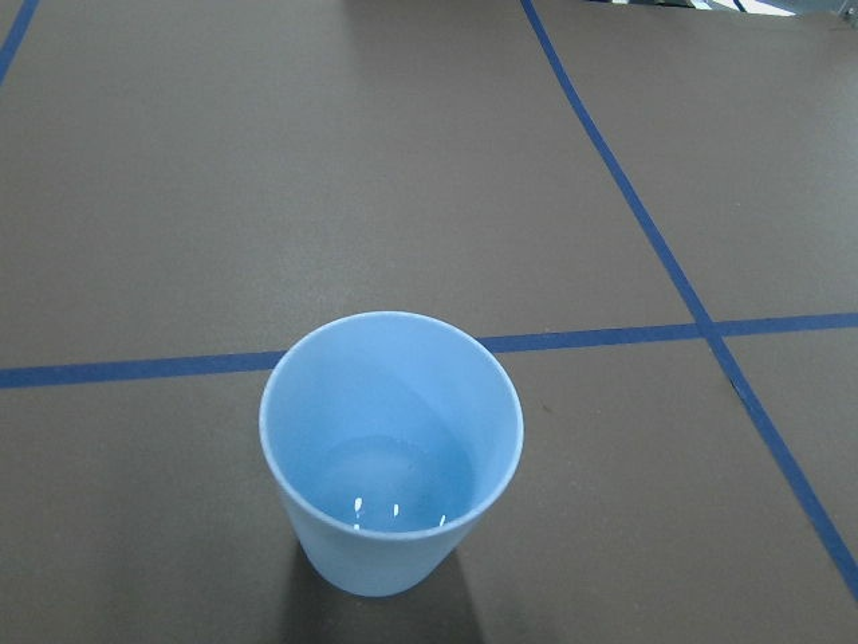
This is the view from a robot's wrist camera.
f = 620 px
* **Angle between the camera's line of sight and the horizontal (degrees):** 50°
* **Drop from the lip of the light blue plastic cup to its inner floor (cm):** 7.9 centimeters
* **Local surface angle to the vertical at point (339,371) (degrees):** 7°
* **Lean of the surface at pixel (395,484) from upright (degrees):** 76°
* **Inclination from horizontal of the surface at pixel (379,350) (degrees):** 83°
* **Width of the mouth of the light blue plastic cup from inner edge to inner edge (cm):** 7.3 centimeters
